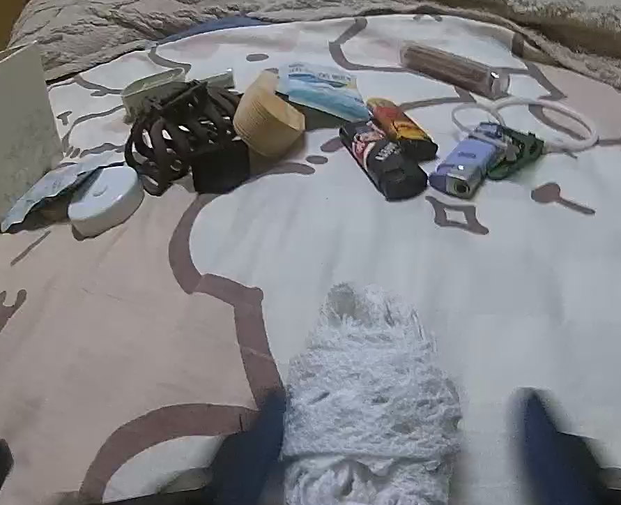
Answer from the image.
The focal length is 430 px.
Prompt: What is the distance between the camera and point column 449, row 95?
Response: roughly 12.1 inches

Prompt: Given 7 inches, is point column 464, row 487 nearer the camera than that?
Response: yes

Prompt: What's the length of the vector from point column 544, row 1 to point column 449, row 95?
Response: roughly 7.1 inches

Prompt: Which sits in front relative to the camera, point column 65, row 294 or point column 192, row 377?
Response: point column 192, row 377

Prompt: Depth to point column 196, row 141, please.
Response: roughly 10.3 inches

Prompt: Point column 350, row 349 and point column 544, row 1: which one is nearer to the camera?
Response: point column 350, row 349

